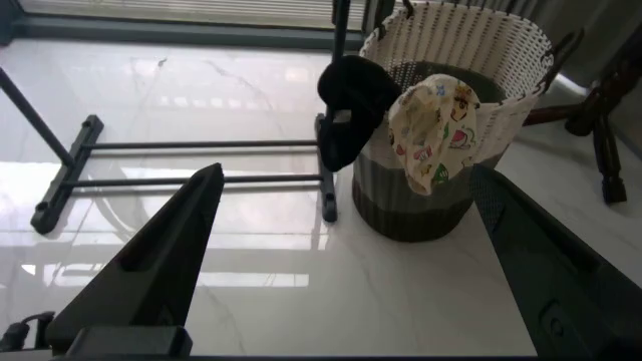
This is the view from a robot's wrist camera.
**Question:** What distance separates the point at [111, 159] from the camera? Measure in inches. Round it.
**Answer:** 37 inches

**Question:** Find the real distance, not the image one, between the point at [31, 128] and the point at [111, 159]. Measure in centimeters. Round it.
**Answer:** 30 centimeters

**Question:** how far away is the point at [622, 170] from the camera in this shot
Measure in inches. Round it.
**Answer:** 43 inches

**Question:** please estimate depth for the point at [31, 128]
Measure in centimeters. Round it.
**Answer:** 98 centimeters

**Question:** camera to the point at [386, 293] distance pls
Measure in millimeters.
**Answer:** 761 millimeters

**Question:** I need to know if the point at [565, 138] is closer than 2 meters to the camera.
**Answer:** yes

